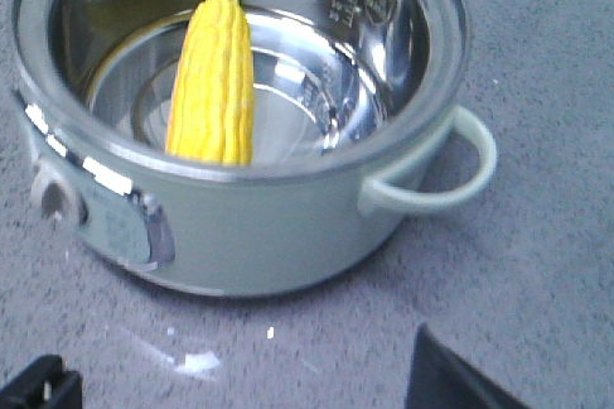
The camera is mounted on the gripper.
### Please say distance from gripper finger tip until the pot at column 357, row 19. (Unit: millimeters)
It measures 335 millimeters.

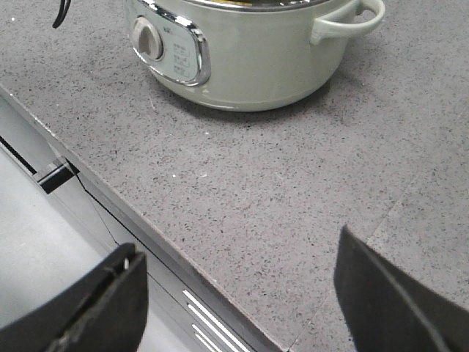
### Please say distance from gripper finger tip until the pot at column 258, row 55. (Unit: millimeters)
It measures 246 millimeters.

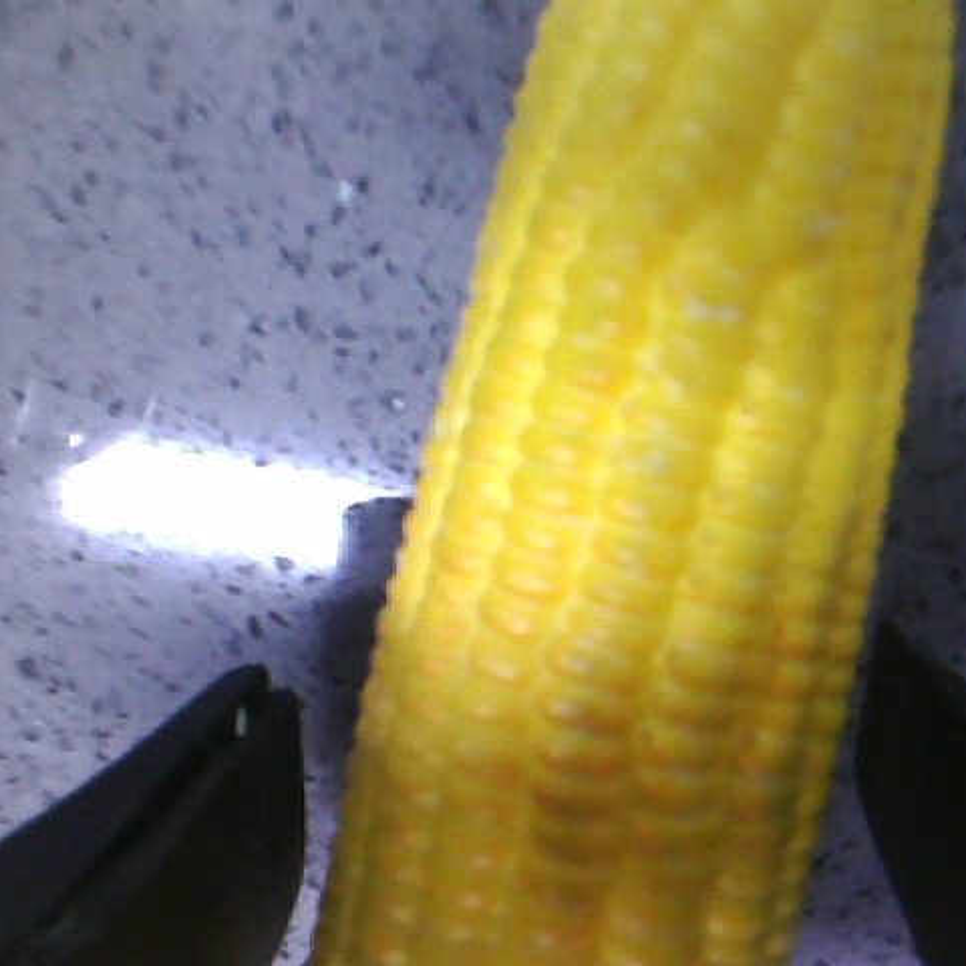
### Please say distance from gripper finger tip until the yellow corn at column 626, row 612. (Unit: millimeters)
It measures 33 millimeters.

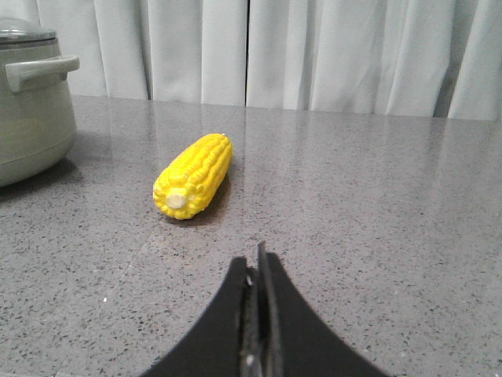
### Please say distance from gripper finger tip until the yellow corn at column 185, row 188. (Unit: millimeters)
It measures 213 millimeters.

